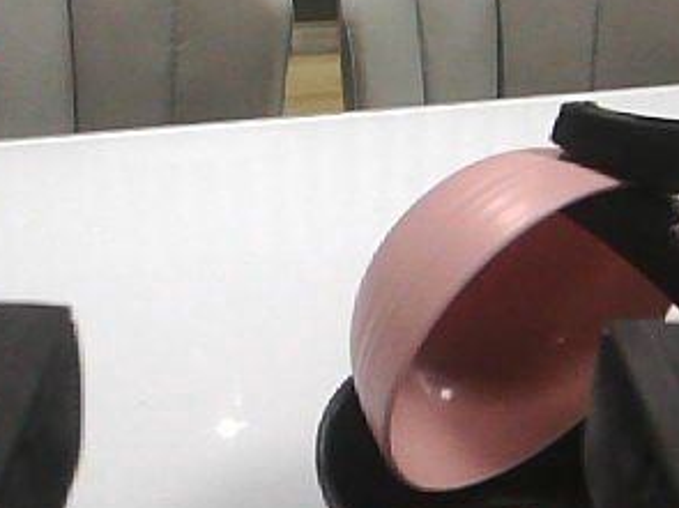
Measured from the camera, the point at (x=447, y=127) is 0.9 metres away.
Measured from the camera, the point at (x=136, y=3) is 1.3 metres away.
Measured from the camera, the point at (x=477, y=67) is 1.4 metres away.
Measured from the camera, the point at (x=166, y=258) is 0.7 metres away.
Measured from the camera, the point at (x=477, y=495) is 0.5 metres away.
